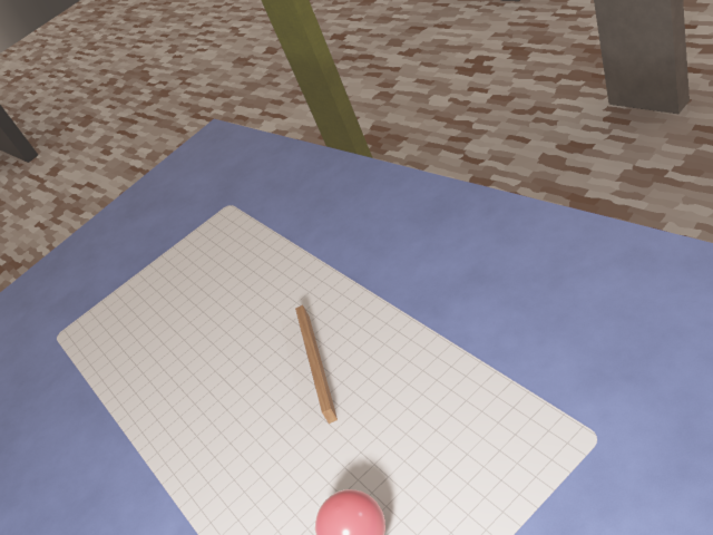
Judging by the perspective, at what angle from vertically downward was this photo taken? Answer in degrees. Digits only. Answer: 51
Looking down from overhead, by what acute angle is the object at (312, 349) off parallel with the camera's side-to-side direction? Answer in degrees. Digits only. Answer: 76
